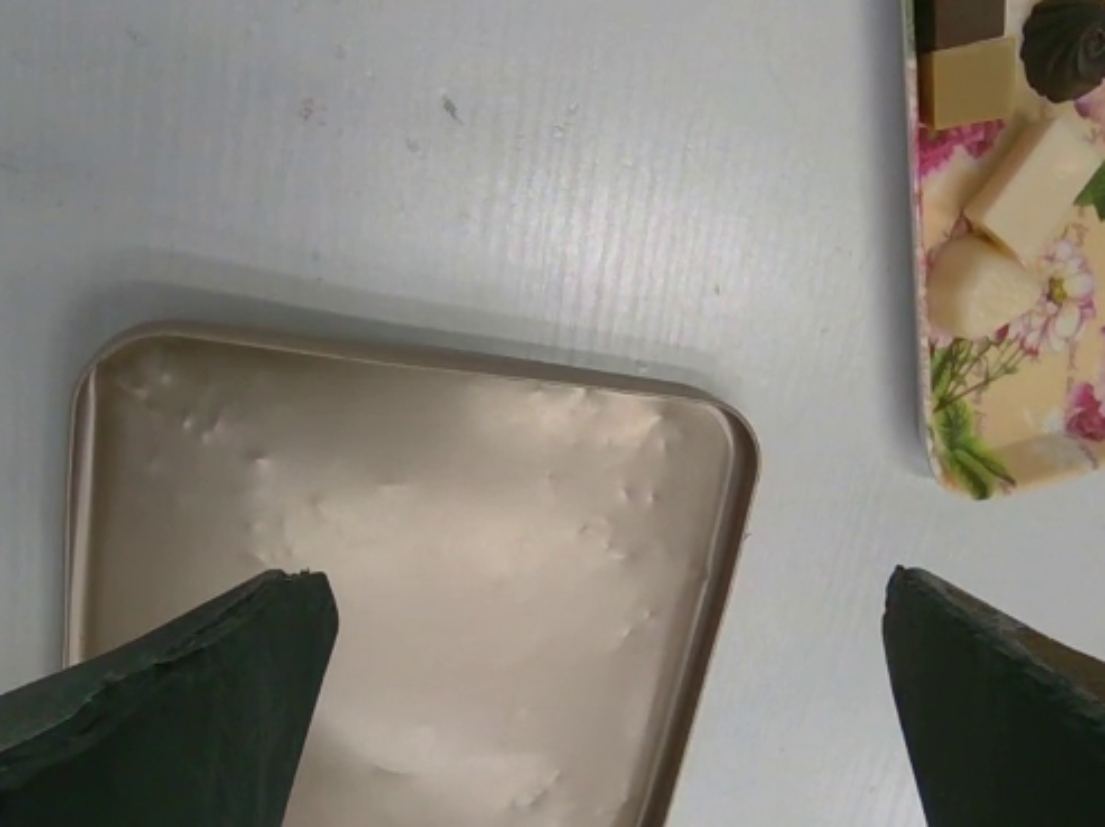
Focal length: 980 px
> To reach the brown block at [969, 75] in this image, which way should the tray at [507, 498] go vertically?
Up.
> With the gripper camera view in mind, would the brown block at [969, 75] be wider than 0.8 cm?
Yep.
> Taking the brown block at [969, 75] as the fixed target, in which direction, right or left, must the tray at [507, 498] travel within the frame?
Right.
